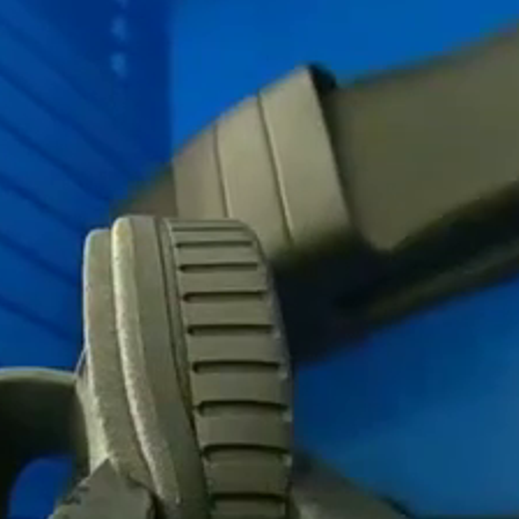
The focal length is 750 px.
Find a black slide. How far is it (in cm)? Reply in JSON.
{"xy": [420, 177], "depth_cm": 30.2}
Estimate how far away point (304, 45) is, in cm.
46.7
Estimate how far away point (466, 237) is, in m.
0.304
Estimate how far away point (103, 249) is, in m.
0.109
